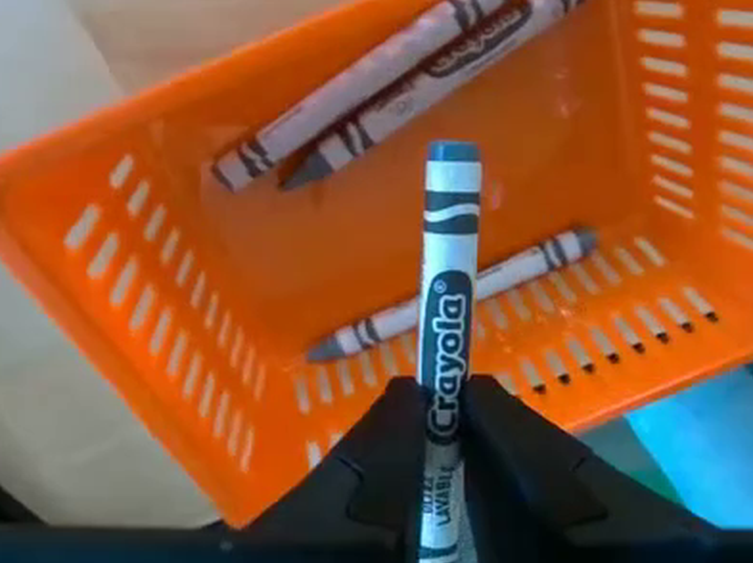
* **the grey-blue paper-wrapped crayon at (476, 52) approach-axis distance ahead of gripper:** 3 inches
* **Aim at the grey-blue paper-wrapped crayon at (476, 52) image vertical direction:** up
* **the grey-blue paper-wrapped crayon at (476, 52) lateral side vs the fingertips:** right
